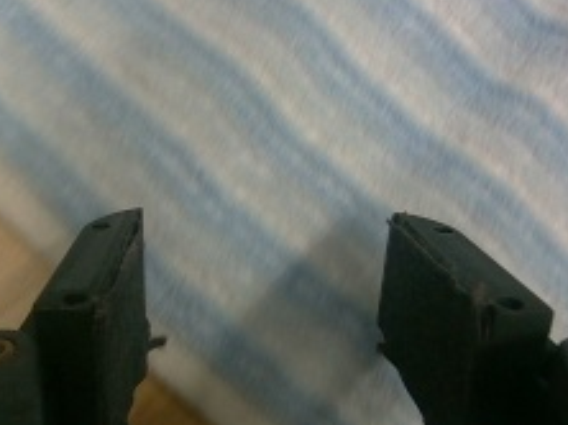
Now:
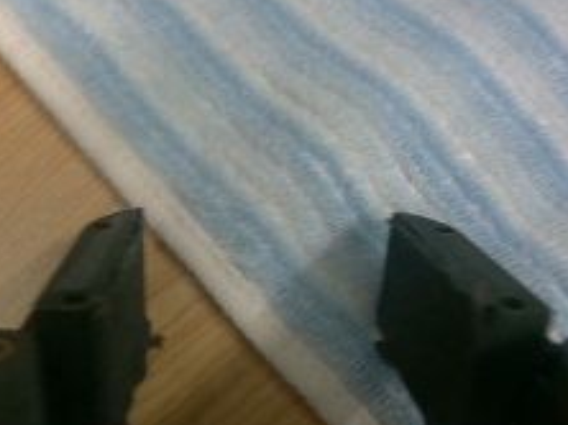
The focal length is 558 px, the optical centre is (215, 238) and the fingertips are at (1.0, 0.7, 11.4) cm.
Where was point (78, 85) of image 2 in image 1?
out of view
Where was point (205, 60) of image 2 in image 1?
[57, 52]
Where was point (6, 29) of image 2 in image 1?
out of view
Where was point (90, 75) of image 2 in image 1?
out of view
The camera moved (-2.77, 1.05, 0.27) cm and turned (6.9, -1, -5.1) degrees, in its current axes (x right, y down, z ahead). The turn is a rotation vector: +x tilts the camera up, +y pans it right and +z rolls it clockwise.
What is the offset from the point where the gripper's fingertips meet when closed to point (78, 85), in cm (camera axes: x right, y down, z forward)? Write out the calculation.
In image 1: out of view, so can't triangulate
Estimated depth ≈ 12.2 cm
Right of the camera = (x − centre x) × depth / focal length = (78 − 215) × 12.2 / 558 = -3.0 cm
Down from the camera = (y − centre y) × depth / focal length = (85 − 238) × 12.2 / 558 = -3.3 cm
Offset = (right, down, depth) − fingertips = (-3.0, -3.3, 12.2) − (1.0, 0.7, 11.4) = (-4.0, -4.0, 0.8) cm
Would the fingertips close on that exact spot? no
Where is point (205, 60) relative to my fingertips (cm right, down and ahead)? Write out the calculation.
In image 1: (57, 52)
Lens distortion: small
Without the rotation = (57, 52) rotated by (-6.9, 1, 5.1) degrees = (86, 112)
Shift in x = 86 − 205 = -119 px
Pixels from centre = 86 − 215 = -129 px
Depth = (focal length × move right − pixels from centre × move ahead) / shift = (558 × (-2.77) − (-129) × 0.27) / (-119) = (-1545.66 − (-34.83)) / (-119) = -1510.83 / (-119) = 12.7 cm
Right of the camera = (x − centre x) × depth / focal length = (205 − 215) × 12.7 / 558 = -0.2 cm
Down from the camera = (y − centre y) × depth / focal length = (60 − 238) × 12.7 / 558 = -4.1 cm
Offset = (right, down, depth) − fingertips = (-0.2, -4.1, 12.7) − (1.0, 0.7, 11.4) = (-1.2, -4.8, 1.3) cm
Would the fingertips close on that exact spot? no
